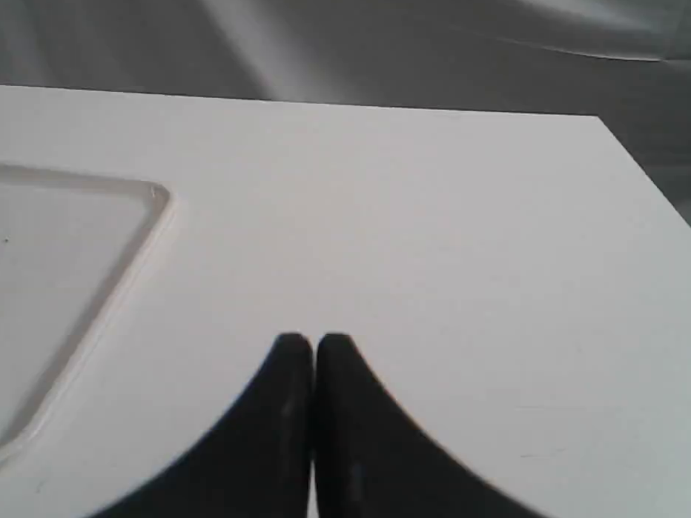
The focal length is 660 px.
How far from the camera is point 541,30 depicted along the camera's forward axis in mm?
721

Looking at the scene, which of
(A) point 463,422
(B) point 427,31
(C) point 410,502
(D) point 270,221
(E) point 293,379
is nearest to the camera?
(C) point 410,502

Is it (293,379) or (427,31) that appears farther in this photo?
(427,31)

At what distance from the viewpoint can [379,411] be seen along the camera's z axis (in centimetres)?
8.7

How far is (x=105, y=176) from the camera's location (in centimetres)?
45.9

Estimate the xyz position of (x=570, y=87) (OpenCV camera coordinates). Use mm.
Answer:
(252, -194, 760)

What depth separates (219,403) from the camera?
0.309 metres

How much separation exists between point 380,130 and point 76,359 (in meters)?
0.330

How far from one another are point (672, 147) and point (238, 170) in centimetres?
57.1

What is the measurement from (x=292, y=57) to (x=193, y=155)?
274 millimetres

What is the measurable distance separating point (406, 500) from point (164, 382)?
0.875 ft

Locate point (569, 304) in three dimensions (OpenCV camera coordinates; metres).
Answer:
(0.127, 0.026, 0.389)

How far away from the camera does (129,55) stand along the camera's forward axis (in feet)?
2.380

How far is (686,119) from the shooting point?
78.9 centimetres

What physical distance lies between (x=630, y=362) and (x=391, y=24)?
477 mm

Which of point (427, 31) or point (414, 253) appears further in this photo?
point (427, 31)

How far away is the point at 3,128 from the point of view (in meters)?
0.502

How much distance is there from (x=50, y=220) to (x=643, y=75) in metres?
0.645

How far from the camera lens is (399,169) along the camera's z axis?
50.6cm

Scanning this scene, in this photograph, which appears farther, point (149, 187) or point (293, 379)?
point (149, 187)

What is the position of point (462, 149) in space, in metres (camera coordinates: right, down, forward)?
(0.094, -0.089, 0.539)

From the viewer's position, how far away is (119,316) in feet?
1.146

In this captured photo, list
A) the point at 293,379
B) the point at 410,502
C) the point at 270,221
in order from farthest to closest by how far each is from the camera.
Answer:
the point at 270,221
the point at 293,379
the point at 410,502
